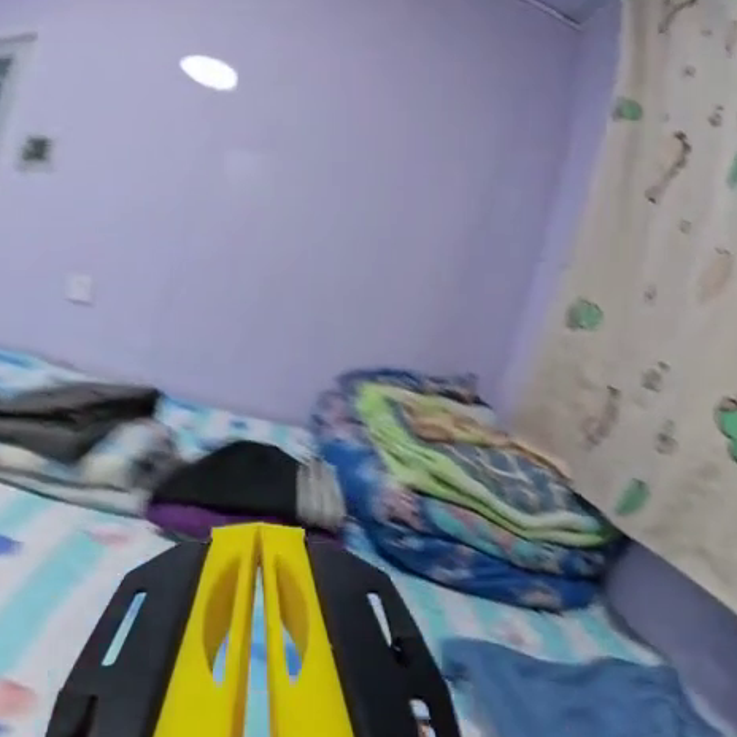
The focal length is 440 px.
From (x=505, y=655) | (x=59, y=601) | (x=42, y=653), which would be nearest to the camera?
(x=42, y=653)

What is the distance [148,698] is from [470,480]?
0.780 metres

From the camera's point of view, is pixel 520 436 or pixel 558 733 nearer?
pixel 558 733

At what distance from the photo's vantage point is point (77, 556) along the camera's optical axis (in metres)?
0.440

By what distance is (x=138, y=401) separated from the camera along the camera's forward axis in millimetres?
776

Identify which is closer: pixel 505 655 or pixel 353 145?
pixel 505 655

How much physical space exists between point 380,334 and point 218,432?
685 mm

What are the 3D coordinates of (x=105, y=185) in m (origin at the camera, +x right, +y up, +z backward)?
(-0.856, 0.721, -1.399)

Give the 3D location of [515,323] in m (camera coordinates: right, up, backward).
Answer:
(0.545, 0.187, -1.701)

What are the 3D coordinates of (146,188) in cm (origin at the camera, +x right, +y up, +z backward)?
(-70.9, 67.9, -142.9)

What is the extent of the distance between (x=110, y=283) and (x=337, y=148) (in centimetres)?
91.3

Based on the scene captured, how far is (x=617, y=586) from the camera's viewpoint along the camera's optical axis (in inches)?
31.66

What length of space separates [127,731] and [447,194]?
175.0cm

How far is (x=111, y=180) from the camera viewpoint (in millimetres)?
1402

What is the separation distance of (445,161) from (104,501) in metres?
1.566

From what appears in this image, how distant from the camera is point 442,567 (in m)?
0.745

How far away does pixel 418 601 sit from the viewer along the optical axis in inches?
26.21

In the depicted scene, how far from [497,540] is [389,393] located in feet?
2.178

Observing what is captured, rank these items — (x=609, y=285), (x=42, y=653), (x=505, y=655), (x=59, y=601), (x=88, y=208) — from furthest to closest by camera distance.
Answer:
(x=88, y=208) > (x=609, y=285) > (x=505, y=655) > (x=59, y=601) > (x=42, y=653)

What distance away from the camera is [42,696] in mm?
225

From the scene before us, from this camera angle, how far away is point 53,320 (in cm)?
139.7

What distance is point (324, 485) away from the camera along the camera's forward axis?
2.402 feet

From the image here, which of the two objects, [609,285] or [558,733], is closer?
[558,733]
